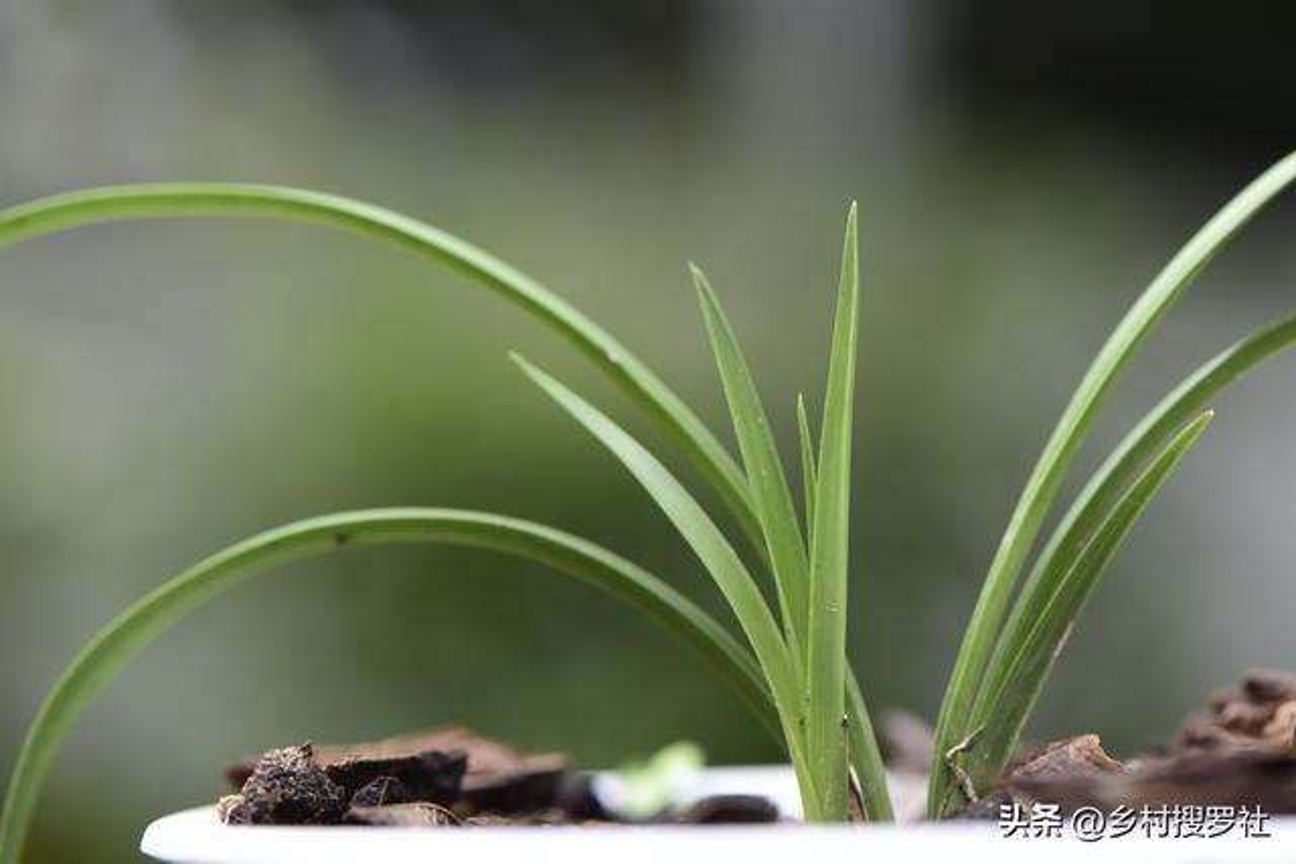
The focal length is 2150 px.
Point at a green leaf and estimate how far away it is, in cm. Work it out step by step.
Pixel: (831, 551)
Opposite edges: (825, 818), (855, 211)
Span in the image = sqrt((855 - 825)^2 + (818 - 211)^2) = 608 px
Real span: about 8.1 cm
Distance from the camera = focal length * real span / span in the image = 2150 * 8.1 / 608 = 28.6 cm
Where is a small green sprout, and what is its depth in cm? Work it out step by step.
Pixel: (657, 780)
Opposite edges: (618, 808), (699, 747)
Span in the image = sqrt((699 - 618)^2 + (808 - 747)^2) = 101 px
Real span: about 1.9 cm
Distance from the camera = focal length * real span / span in the image = 2150 * 1.9 / 101 = 40.4 cm
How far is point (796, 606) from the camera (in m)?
0.299
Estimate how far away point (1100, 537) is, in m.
0.308
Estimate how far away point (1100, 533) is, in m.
0.308
